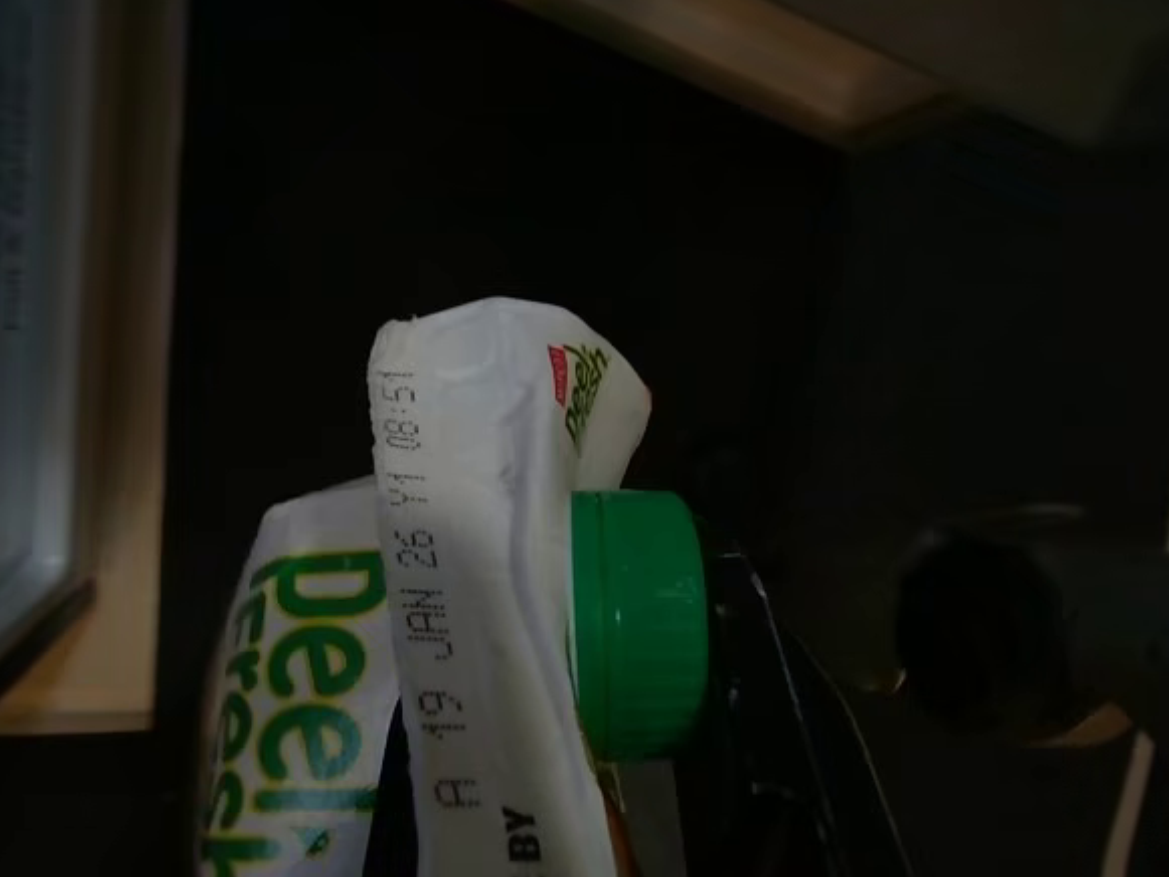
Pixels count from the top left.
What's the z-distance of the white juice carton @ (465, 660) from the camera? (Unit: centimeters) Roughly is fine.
About 7 centimeters.
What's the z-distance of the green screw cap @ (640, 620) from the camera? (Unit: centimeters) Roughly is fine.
About 7 centimeters.
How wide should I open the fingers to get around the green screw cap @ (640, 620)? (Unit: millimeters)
About 12 millimeters.
